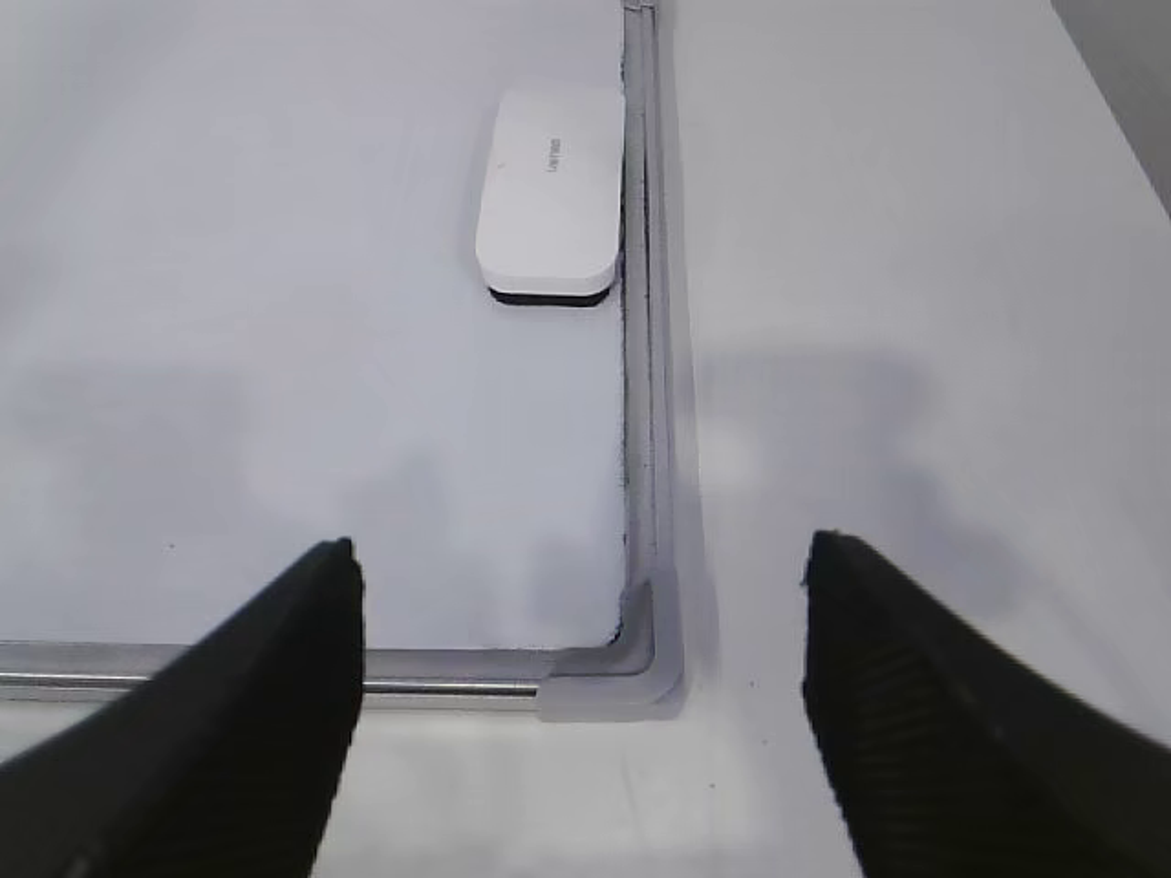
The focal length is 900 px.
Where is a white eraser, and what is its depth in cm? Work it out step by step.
Pixel: (551, 205)
Endpoints: (483, 191), (620, 197)
Apparent span = √((620 − 483)² + (197 − 191)²) = 137 px
Actual span ≈ 6.1 cm
Depth = focal length × actual span ÷ apparent span = 900 × 6.1 ÷ 137 = 40.1 cm
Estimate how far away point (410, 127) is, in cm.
46.4
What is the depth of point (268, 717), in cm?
8.5
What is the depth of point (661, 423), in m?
0.35
